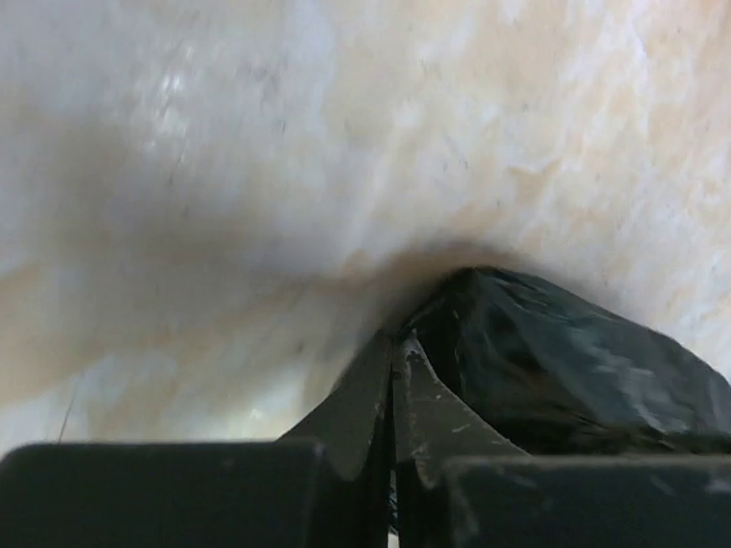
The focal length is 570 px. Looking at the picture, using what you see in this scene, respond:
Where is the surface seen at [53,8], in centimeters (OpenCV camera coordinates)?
(-4.2, -3.6, 7.9)

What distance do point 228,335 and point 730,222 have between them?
1.117 ft

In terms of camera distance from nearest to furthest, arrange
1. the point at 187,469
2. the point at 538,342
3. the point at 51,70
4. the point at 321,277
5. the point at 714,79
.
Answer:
the point at 187,469 → the point at 51,70 → the point at 321,277 → the point at 538,342 → the point at 714,79

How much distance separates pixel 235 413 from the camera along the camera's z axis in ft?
0.456

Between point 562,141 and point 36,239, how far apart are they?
0.479 feet

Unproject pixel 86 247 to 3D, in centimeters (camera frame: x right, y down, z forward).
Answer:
(-4.7, -0.4, 9.7)

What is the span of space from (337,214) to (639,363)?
0.123m

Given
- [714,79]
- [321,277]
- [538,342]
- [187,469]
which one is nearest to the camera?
[187,469]

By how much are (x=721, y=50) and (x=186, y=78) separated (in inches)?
8.74

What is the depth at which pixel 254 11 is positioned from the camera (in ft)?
0.316

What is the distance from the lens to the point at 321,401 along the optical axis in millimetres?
98

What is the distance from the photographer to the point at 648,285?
0.294 m

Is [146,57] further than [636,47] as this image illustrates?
No

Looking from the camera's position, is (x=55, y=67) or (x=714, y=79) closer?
(x=55, y=67)

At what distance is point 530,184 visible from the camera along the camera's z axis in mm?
176

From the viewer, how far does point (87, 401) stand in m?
0.111

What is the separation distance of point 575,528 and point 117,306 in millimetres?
92

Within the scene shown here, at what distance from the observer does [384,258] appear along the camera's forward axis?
148mm

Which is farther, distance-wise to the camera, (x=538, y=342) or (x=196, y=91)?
(x=538, y=342)

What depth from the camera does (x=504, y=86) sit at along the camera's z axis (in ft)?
0.477

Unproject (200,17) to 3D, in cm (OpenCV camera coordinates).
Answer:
(-2.6, -4.1, 9.1)

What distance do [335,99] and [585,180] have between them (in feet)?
0.386

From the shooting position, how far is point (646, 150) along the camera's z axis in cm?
21.8
